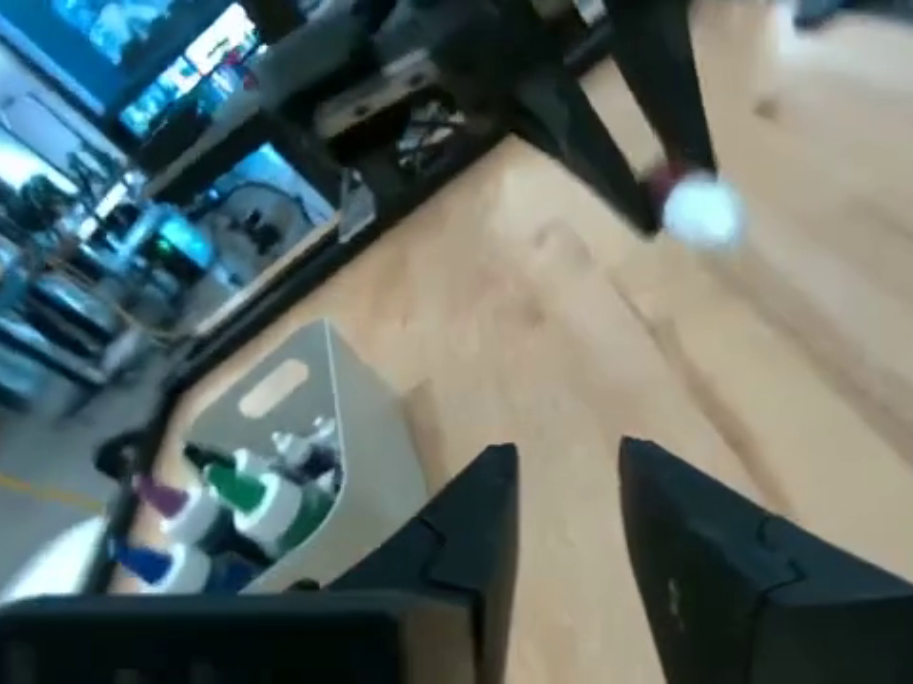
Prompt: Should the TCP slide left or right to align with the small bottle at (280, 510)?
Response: Left for the small bottle at (280, 510).

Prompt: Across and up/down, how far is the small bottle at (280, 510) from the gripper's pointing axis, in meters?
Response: It's 0.107 meters left and 0.098 meters down in the gripper's frame.

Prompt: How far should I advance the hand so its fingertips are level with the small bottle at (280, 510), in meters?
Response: Roughly 0.125 meters ahead of the tips.

